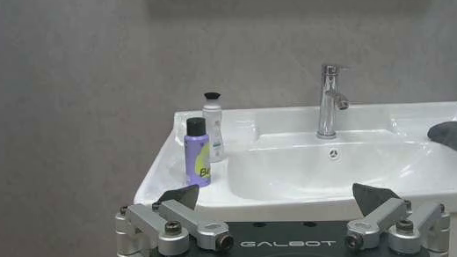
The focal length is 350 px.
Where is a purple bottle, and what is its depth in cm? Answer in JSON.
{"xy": [198, 150], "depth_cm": 60.7}
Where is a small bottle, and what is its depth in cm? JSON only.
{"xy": [211, 109], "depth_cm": 71.7}
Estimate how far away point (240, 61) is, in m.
0.919
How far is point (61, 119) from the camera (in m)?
0.909
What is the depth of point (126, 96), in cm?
91.2
